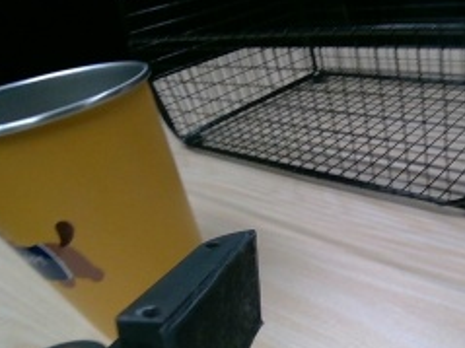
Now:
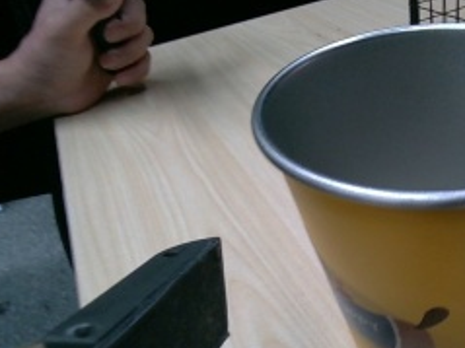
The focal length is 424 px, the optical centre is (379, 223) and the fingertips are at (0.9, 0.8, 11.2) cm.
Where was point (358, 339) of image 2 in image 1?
[56, 289]
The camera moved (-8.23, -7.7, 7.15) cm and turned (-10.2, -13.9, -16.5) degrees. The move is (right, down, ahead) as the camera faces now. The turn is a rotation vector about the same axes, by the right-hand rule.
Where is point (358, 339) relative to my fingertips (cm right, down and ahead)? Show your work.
Same point in image 1: (56, 289)
Lens distortion: small
Without the rotation = (56, 289) rotated by (10.2, 13.9, 16.5) degrees = (199, 141)
Disparity in y = 141 - 339 = -198 px
Pixels from centre = 141 - 223 = -82 px
Depth = (focal length × move down - pixels from centre × move ahead) / disparity = (424 × (-7.7) - (-82) × 7.15) / (-198) = (-3264.8 - (-586.3)) / (-198) = -2678.5 / (-198) = 13.5 cm
Right of the camera = (x - centre x) × depth / focal length = (358 - 379) × 13.5 / 424 = -0.7 cm
Down from the camera = (y - centre y) × depth / focal length = (339 - 223) × 13.5 / 424 = 3.7 cm
Offset = (right, down, depth) - fingertips = (-0.7, 3.7, 13.5) - (0.9, 0.8, 11.2) = (-1.6, 2.9, 2.3) cm
Between the fingers? no
